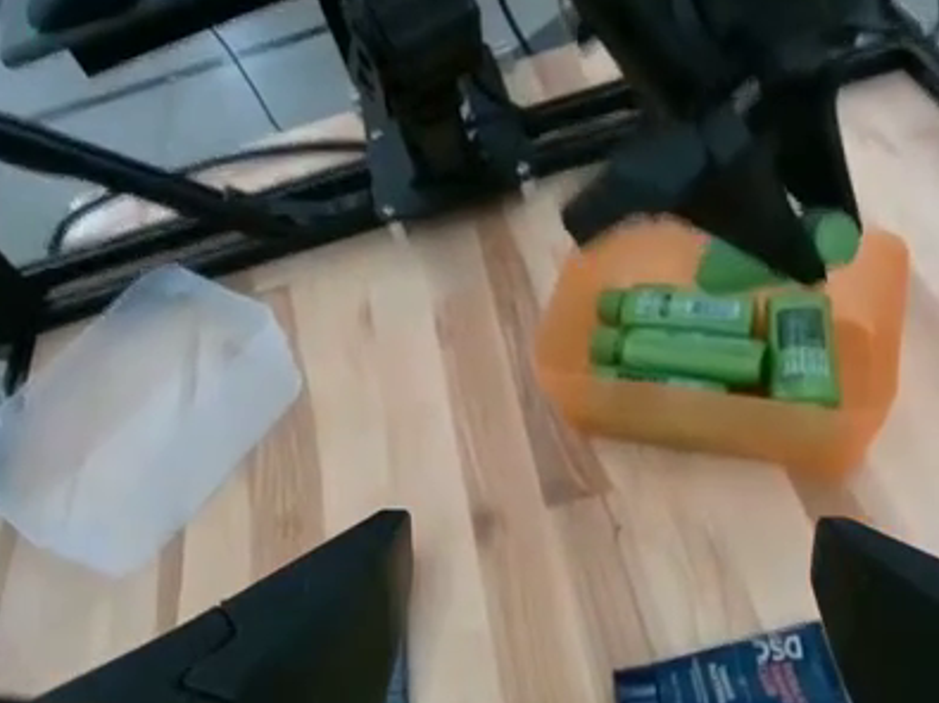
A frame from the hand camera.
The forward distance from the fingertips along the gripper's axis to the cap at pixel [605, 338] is 35.8 centimetres.
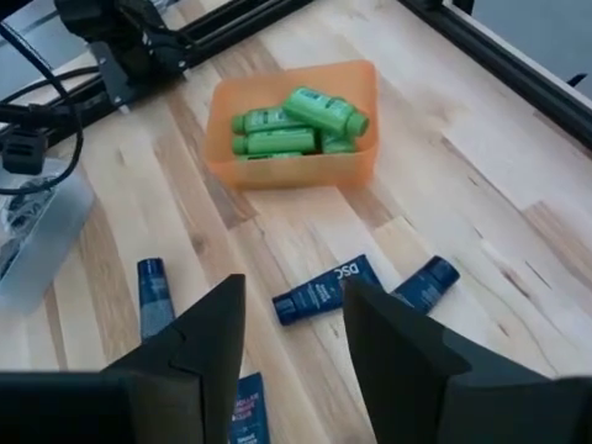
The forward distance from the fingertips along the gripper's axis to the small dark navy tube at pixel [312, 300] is 23.2 centimetres.
